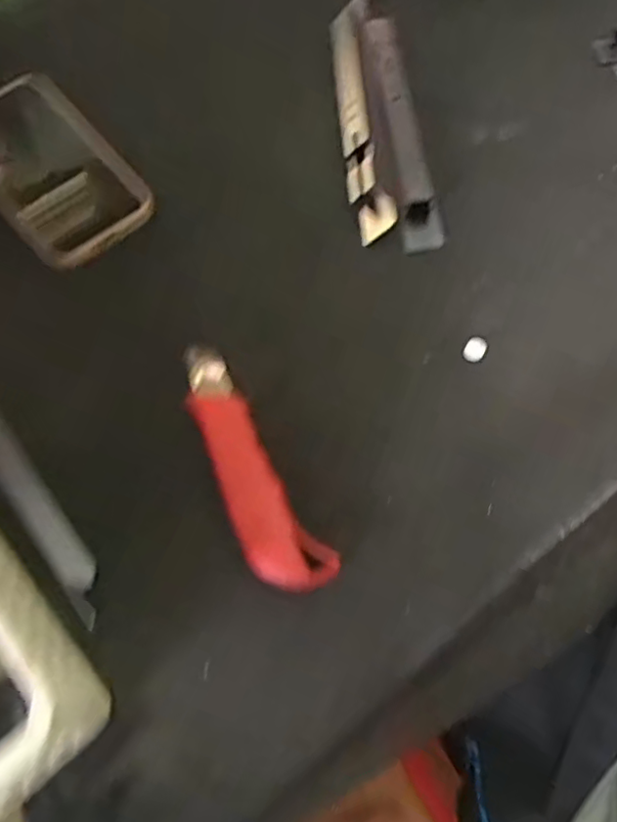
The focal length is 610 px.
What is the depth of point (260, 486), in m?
0.343
